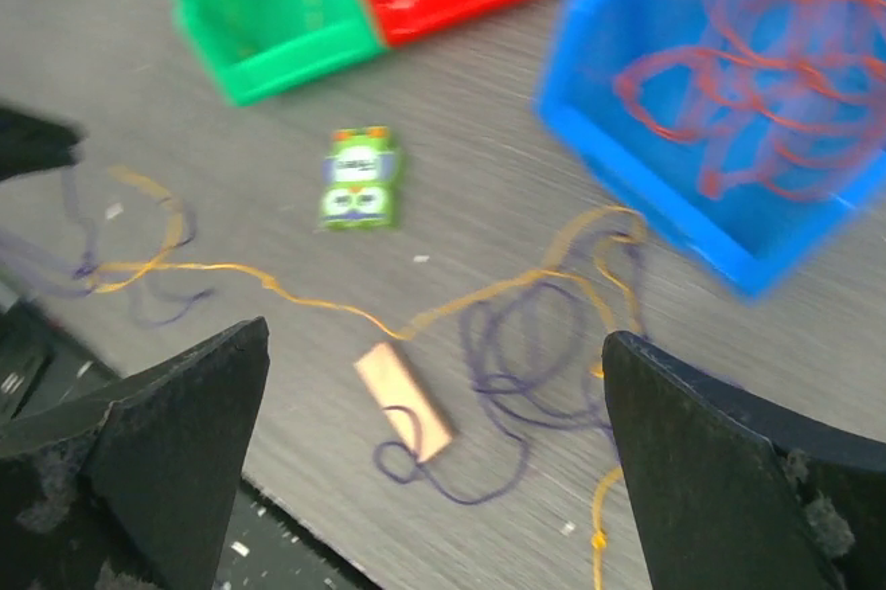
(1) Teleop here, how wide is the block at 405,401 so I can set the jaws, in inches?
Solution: About 1.2 in
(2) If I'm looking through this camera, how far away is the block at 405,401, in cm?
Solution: About 36.0 cm
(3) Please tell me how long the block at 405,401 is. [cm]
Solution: About 7.7 cm
